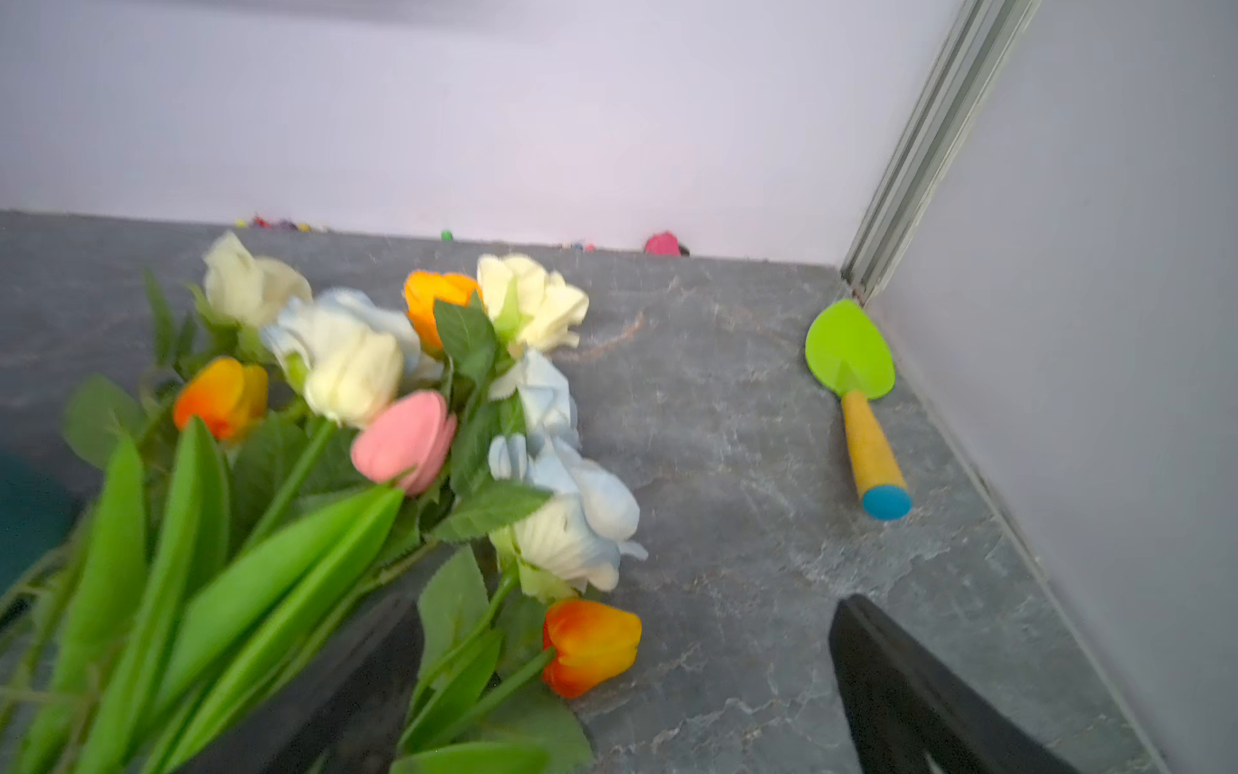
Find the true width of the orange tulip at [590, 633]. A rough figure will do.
4 cm
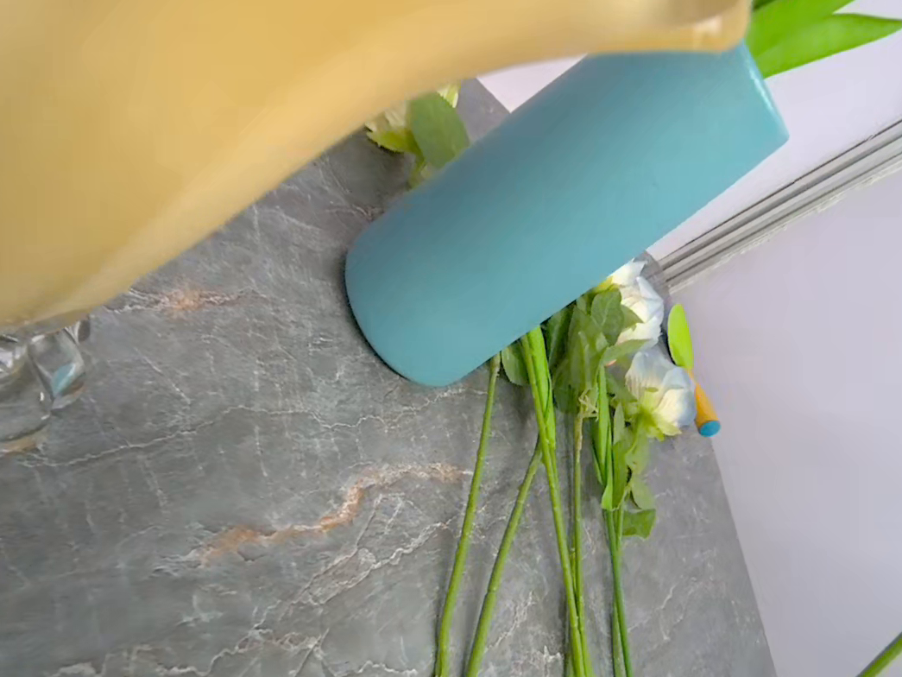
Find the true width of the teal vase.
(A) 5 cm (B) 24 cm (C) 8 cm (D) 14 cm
C
